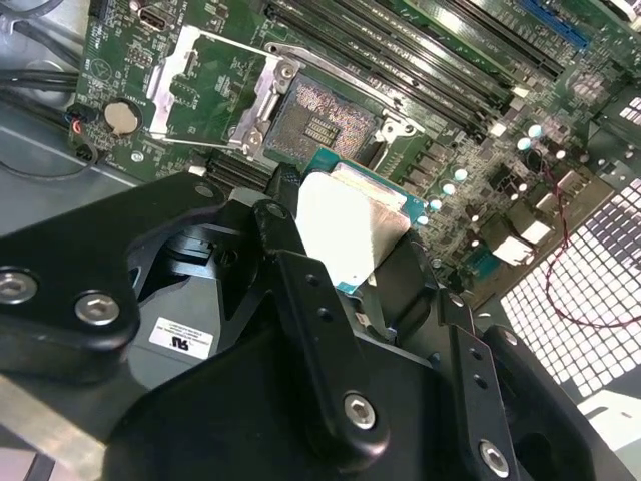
Seen from the camera, the spot at pixel <288, 170> lies at a depth of 5.4 in.
The camera sees the spot at pixel <582, 65> at a depth of 8.8 in.
The spot at pixel <105, 85> is at a depth of 9.4 in.
Checking the spot at pixel <210, 276> against the spot at pixel <612, 191>, the farther from the camera turns out to be the spot at pixel <612, 191>.
From the viewpoint of this photo, the spot at pixel <511, 231> is 10.4 in away.
